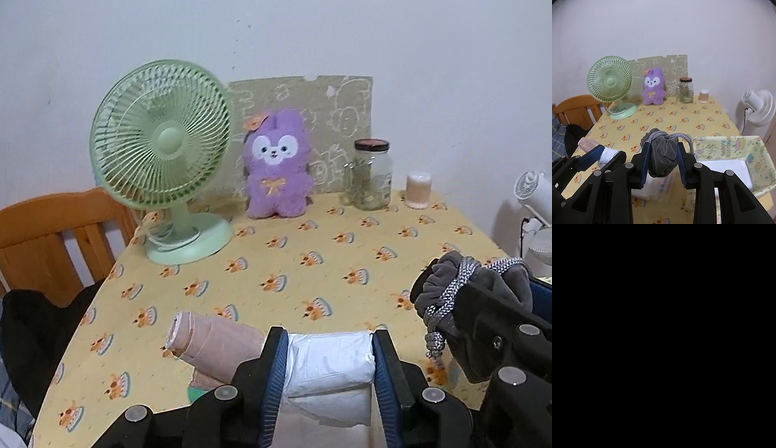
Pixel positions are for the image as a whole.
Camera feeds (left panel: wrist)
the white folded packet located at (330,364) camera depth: 102 mm
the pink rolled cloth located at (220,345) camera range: 109 mm
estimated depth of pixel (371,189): 594 mm
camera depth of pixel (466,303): 102 mm
